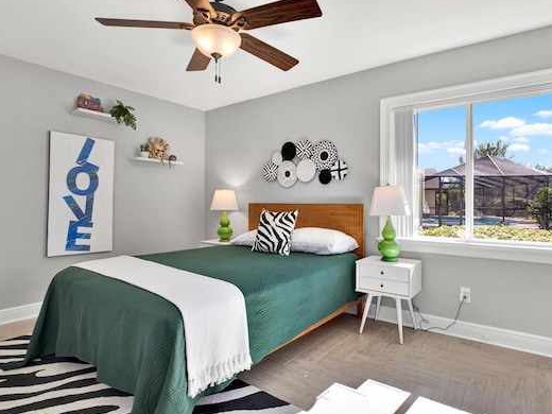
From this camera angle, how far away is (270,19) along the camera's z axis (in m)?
1.83

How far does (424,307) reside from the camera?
2929mm

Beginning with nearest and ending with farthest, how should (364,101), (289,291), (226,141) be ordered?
(289,291)
(364,101)
(226,141)

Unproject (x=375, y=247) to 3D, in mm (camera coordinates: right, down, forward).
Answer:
(989, 404, 3247)

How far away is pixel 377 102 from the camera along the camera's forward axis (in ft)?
10.5

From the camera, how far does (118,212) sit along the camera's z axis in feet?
13.1

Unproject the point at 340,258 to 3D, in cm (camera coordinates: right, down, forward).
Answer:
(58, 46, 293)

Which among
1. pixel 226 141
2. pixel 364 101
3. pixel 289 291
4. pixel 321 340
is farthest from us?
pixel 226 141

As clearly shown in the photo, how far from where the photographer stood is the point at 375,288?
2.76m

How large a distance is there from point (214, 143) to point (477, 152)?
3352 millimetres

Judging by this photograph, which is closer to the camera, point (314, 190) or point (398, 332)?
point (398, 332)

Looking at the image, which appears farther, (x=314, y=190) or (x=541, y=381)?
(x=314, y=190)

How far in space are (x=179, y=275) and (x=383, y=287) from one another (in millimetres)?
1617

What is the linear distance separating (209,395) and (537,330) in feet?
7.85

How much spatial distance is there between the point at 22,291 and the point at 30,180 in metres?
1.06

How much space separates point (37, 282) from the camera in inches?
135

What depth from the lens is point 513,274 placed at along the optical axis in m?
2.50

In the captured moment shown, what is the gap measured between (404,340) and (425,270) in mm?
648

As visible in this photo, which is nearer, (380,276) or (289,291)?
(289,291)

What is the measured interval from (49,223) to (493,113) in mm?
4246

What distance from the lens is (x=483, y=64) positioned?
2.62m

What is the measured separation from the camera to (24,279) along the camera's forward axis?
3.35 m

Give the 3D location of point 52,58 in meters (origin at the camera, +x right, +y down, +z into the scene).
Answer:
(-2.08, -1.38, 3.22)
